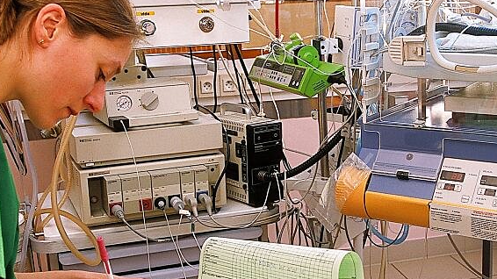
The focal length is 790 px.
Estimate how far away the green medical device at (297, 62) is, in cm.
219.9
